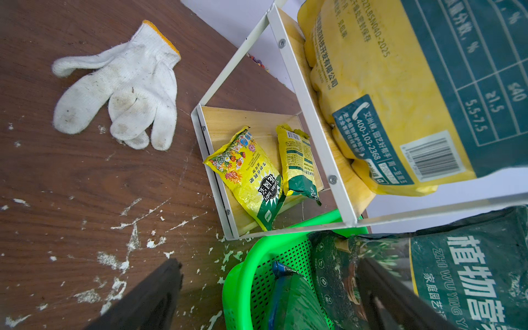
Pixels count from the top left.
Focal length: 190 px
Give the depth of the yellow-and-green fertilizer bag @ column 250, row 175 relative to the camera.
28.7cm
Quick question, how long is the yellow-and-green fertilizer bag @ column 250, row 175?
13.6cm
